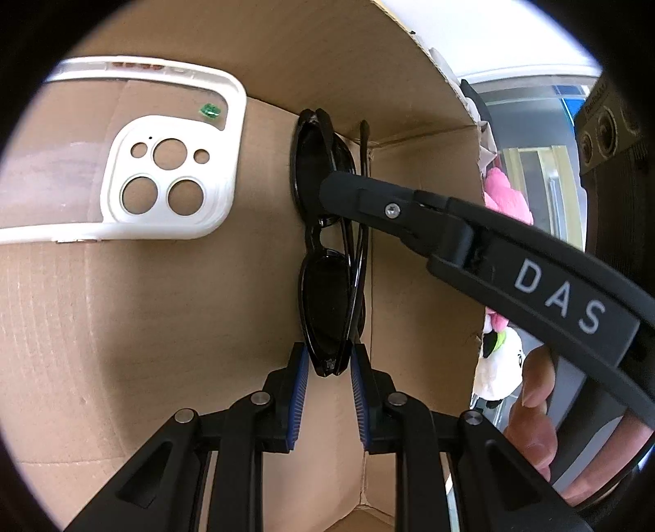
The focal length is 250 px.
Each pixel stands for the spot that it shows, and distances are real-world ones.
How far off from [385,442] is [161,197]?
0.392ft

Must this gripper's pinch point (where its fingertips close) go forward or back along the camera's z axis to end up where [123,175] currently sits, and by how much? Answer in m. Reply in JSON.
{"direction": "back", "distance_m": 0.061}

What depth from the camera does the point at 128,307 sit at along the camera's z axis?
3.03 inches

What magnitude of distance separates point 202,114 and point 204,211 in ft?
0.164

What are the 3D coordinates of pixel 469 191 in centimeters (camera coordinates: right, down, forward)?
(8.9, -5.4, 13.3)

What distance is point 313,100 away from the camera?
11.9 cm

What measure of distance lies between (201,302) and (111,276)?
0.042 m

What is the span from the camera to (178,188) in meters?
0.089

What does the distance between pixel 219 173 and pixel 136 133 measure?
0.149 feet

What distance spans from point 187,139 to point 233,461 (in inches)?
4.75

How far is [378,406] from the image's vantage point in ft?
0.243

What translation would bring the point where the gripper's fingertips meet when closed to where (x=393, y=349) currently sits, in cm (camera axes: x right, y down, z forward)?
(4.9, 1.9, 4.6)

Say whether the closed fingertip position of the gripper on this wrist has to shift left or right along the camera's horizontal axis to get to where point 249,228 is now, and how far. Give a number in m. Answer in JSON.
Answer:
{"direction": "left", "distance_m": 0.037}

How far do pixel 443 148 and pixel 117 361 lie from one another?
21.0cm

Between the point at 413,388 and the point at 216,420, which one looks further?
the point at 413,388

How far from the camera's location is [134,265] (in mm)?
79

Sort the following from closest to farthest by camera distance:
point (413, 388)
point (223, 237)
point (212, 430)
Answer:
point (212, 430), point (223, 237), point (413, 388)

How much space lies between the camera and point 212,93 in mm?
92

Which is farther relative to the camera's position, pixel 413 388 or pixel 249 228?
pixel 413 388

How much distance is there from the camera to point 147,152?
0.248 feet

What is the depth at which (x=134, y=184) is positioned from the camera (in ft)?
0.244

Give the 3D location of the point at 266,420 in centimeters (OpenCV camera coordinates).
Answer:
(-1.9, 4.5, 6.9)

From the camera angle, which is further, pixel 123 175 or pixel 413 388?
pixel 413 388

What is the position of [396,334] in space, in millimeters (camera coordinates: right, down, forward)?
(51, 42, 174)

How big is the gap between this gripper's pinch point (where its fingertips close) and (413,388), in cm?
8.8

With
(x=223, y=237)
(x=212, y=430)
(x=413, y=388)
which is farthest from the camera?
(x=413, y=388)

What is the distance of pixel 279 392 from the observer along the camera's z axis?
0.083 m
